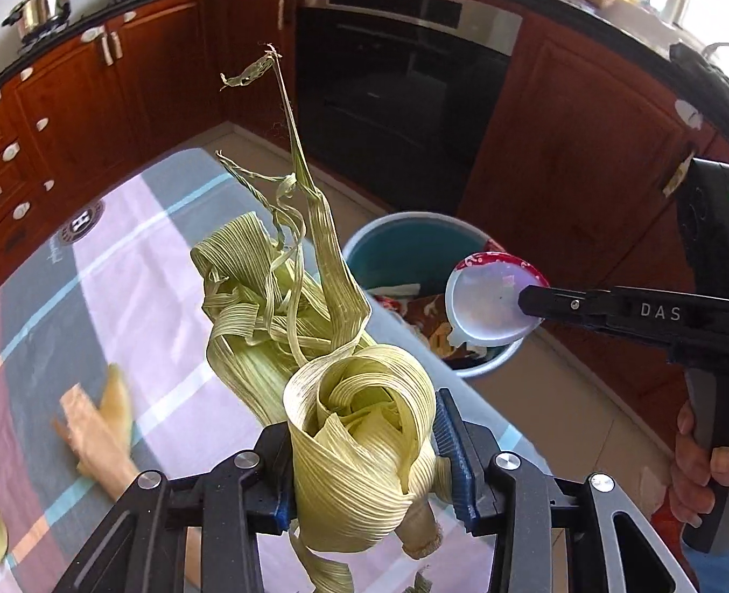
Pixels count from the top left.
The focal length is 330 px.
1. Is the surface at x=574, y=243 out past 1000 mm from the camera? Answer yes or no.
No.
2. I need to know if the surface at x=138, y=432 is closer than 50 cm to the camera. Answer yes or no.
Yes.
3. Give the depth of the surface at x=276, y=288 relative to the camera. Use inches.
4.9 in.
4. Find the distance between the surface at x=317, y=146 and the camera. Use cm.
98.6 cm.
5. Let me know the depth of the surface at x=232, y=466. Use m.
0.070 m.
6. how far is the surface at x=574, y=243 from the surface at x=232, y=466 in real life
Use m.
0.700 m.
